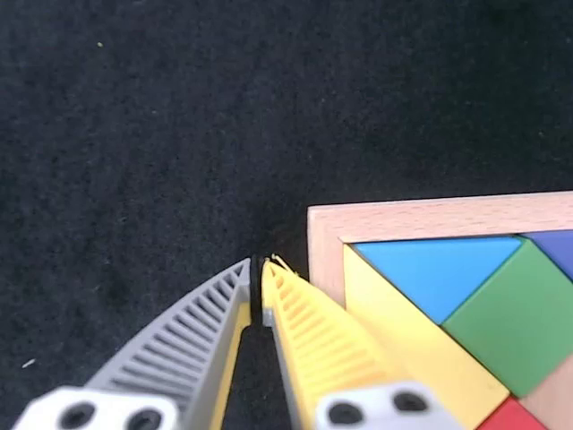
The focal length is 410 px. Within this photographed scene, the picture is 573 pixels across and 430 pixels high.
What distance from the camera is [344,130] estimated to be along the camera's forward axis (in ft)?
0.400

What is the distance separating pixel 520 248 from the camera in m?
0.120

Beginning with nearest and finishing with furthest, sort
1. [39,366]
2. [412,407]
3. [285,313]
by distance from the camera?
1. [412,407]
2. [285,313]
3. [39,366]

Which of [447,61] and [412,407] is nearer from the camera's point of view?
[412,407]

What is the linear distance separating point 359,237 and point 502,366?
0.196ft

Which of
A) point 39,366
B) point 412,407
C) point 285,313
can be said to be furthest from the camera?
point 39,366

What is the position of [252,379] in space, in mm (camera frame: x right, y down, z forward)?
(-7, 53, 128)

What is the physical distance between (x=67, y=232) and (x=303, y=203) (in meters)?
0.071

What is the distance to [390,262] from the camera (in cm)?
12.1

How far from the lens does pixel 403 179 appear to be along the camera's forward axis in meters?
0.125

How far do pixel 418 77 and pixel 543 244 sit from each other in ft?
0.201

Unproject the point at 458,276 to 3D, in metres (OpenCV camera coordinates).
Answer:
(0.054, 0.020, 0.121)

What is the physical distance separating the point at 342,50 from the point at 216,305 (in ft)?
0.263

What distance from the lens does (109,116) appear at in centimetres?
12.1

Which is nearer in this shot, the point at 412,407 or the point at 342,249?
the point at 412,407

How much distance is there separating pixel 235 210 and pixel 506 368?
0.313 ft

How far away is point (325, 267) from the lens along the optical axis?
12.2 centimetres

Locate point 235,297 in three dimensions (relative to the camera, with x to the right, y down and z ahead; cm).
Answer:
(-1.1, 2.3, 10.9)

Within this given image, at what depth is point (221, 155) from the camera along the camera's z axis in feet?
0.402

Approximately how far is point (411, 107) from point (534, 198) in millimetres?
45

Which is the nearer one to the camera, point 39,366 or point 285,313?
point 285,313

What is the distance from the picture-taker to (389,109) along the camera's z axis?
4.76 inches

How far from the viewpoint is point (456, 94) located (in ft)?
0.397
